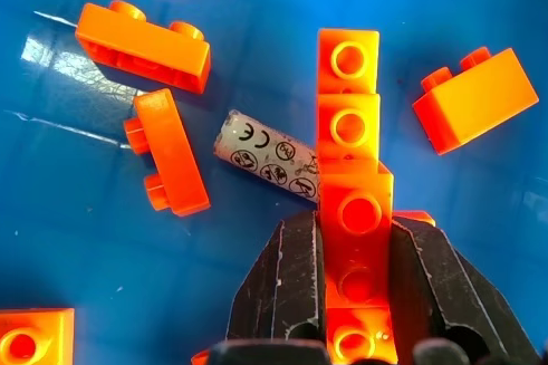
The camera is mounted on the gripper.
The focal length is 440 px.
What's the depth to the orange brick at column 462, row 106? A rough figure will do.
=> 5 in
